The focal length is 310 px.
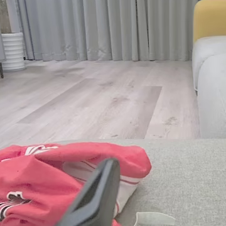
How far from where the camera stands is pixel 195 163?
38.0 centimetres

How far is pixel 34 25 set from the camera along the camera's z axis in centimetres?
405.3

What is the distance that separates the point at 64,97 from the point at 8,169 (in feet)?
6.72

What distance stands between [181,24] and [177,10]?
0.17 meters

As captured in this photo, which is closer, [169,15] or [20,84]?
[20,84]

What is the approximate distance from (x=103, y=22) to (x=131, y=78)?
1295 mm

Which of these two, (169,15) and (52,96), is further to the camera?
(169,15)

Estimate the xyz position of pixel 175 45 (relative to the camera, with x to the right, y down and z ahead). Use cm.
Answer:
(75.8, -82.3, 375.3)

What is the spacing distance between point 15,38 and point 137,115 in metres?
2.02

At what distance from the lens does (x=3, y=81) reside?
295.8 centimetres

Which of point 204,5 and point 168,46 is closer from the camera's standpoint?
point 204,5

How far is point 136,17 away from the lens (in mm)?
3765

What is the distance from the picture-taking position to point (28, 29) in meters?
4.08

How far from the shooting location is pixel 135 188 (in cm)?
31.3

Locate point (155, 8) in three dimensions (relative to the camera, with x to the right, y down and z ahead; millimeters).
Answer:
(502, -1220, 3689)

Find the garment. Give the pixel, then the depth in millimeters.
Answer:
[42, 191], 242 millimeters

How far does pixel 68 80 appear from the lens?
284.8 centimetres

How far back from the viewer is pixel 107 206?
0.282ft
